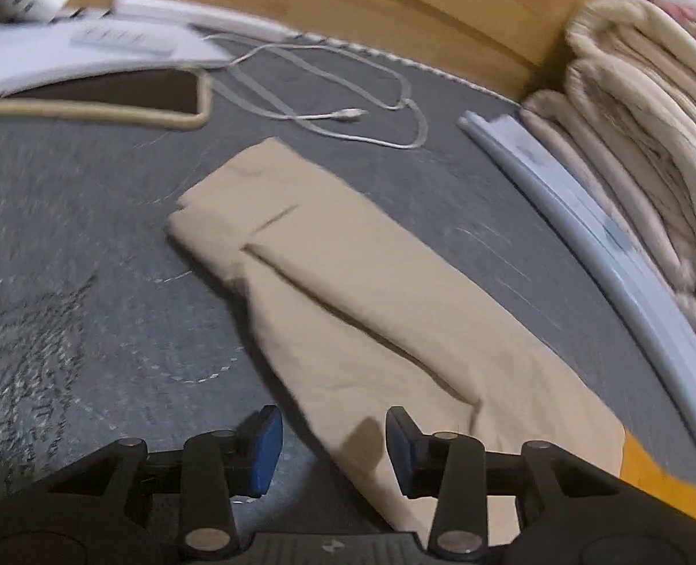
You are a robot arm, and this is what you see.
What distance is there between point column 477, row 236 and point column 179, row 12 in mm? roughly 376 millimetres
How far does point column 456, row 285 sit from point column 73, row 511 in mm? The distance is about 255 millimetres.
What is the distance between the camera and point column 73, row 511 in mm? Estimated at 55 millimetres.
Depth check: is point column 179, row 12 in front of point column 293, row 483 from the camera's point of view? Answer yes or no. No
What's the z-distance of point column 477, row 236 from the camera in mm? Approximately 366 millimetres.
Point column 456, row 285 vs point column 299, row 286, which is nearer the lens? It looks like point column 299, row 286 is nearer.
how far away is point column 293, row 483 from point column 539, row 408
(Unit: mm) It's about 165 millimetres.
